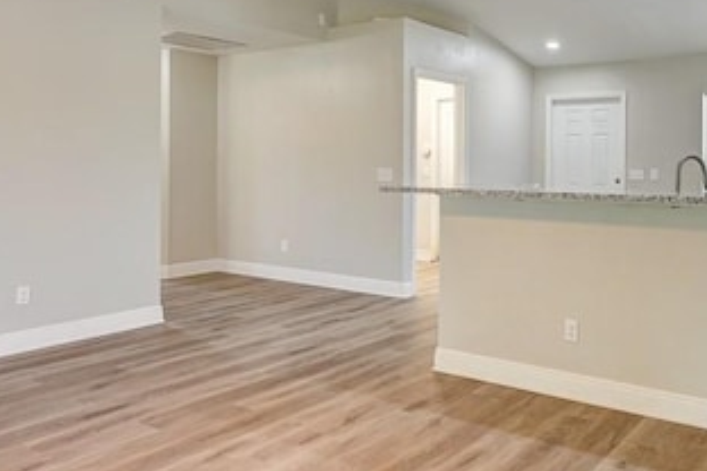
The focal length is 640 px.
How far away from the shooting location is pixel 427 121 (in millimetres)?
7736

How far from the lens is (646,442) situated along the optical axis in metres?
2.67

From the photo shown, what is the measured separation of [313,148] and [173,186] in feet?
5.25

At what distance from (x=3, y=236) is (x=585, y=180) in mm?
5588

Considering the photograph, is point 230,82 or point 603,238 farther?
point 230,82

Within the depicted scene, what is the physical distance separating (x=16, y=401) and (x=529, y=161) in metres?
5.60

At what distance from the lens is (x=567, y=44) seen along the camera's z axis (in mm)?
6379

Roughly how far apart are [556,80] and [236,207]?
394 centimetres

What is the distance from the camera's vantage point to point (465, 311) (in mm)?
3636

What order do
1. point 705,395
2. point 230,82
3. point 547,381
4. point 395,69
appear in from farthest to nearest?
point 230,82, point 395,69, point 547,381, point 705,395

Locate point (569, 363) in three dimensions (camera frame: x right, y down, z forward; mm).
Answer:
(1119, 653, 3209)

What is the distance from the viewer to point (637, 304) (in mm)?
2918

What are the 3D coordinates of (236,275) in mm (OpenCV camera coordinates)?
(-1138, 373, 7139)

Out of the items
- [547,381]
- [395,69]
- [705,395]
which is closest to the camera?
[705,395]

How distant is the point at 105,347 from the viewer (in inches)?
183

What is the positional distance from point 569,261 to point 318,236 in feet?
11.4

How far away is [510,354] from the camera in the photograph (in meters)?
3.45

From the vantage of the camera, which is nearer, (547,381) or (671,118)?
(547,381)

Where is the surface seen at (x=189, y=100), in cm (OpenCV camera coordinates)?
(-164, -144, 699)

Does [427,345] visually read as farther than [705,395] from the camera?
Yes

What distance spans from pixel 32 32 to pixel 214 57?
9.00ft

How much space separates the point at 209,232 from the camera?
7.31 metres

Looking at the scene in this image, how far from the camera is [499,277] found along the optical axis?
3.46 m
